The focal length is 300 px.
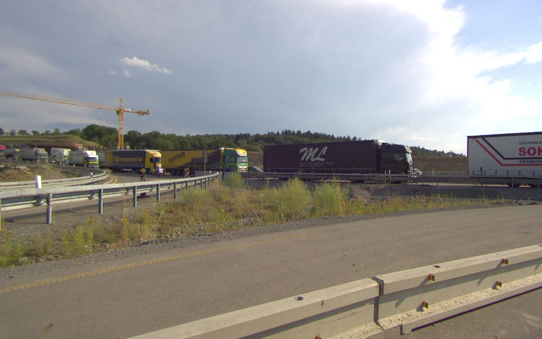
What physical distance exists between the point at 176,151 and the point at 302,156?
22.2 meters

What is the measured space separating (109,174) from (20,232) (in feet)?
122

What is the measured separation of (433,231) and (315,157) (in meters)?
26.0

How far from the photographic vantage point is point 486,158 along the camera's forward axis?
2440cm

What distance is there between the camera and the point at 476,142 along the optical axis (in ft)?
81.4

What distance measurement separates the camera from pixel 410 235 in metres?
6.61

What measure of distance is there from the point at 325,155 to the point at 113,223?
25083mm

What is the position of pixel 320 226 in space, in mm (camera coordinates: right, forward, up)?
(1193, 7247, -1312)

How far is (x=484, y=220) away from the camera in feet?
28.2

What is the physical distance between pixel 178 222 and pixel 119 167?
2040 inches

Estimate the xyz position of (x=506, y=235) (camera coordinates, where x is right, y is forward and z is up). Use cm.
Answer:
(531, 690, -142)

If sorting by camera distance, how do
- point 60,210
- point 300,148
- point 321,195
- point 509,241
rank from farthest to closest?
point 300,148 → point 321,195 → point 60,210 → point 509,241

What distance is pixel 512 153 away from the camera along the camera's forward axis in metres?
23.4

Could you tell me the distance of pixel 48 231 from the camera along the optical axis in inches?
318

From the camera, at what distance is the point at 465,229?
24.2 feet

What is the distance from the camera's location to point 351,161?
30661 mm

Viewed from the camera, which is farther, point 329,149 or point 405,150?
point 329,149

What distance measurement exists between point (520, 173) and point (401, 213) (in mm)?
17042

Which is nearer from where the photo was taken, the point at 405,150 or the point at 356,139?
the point at 405,150

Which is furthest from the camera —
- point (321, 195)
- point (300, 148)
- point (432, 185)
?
point (300, 148)

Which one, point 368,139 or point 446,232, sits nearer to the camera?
point 446,232

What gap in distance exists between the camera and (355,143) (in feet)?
99.5

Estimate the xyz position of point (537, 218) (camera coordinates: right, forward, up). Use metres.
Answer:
(8.06, 9.28, -1.41)
